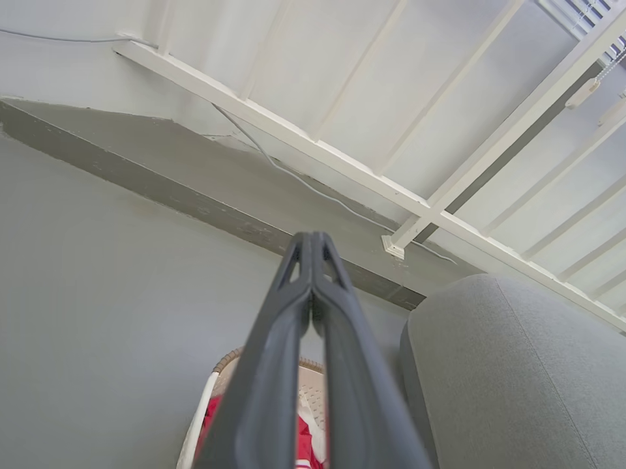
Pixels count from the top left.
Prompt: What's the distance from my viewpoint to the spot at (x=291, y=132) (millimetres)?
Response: 761 millimetres.

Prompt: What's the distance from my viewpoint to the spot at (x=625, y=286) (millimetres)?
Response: 1157 millimetres.

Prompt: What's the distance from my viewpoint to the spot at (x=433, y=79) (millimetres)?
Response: 909 millimetres.

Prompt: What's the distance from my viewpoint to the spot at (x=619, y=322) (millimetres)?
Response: 1209 millimetres.

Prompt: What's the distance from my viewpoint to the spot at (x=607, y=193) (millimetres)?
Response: 908 millimetres.

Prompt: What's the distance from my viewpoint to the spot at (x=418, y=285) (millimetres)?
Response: 958 millimetres.

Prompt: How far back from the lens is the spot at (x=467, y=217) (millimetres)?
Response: 1173 millimetres.

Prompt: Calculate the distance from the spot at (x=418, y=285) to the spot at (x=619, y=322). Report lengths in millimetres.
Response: 901 millimetres.

